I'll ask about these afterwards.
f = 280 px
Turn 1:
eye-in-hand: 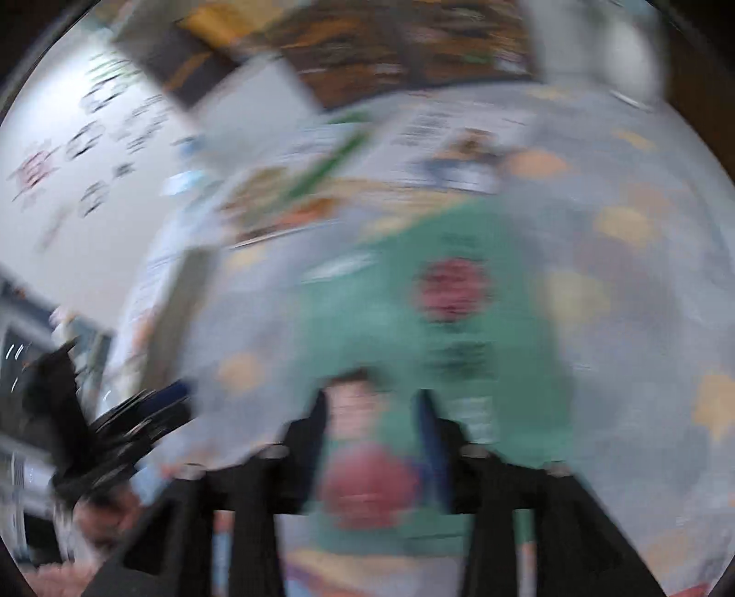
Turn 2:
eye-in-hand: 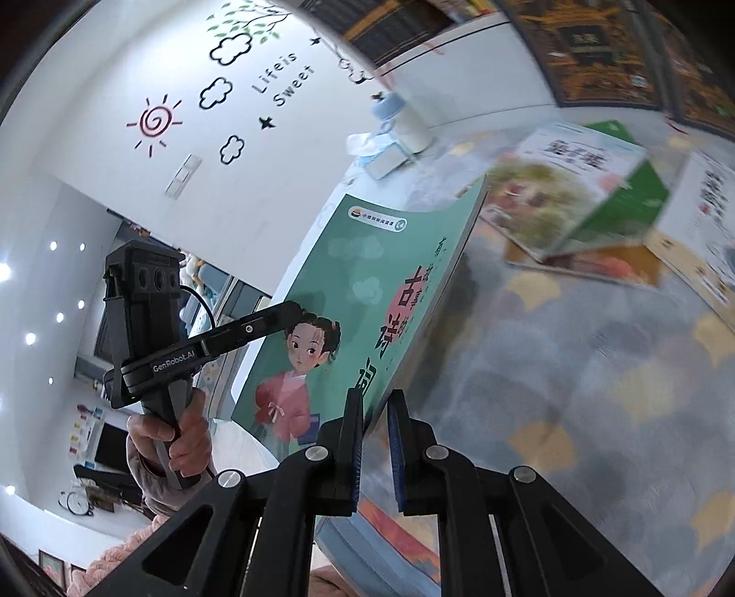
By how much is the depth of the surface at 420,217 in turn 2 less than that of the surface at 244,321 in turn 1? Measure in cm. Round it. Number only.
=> 7
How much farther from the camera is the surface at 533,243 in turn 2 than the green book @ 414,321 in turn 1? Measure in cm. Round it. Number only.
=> 6
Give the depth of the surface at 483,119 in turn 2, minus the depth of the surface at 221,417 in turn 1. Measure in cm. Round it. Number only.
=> 19
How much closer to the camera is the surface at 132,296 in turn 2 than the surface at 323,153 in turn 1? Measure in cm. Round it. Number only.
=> 16
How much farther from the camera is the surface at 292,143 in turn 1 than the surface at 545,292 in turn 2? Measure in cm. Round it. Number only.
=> 15
